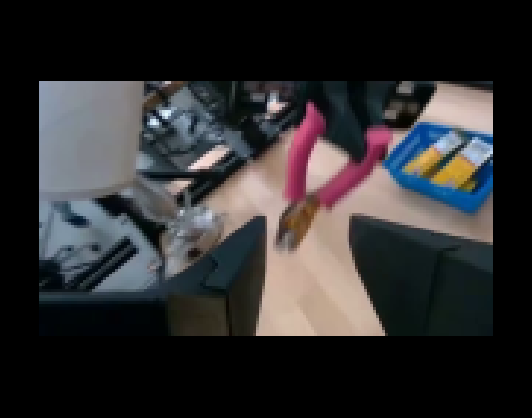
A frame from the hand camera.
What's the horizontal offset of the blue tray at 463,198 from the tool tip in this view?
right 236mm
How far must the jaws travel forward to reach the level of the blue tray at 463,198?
282mm
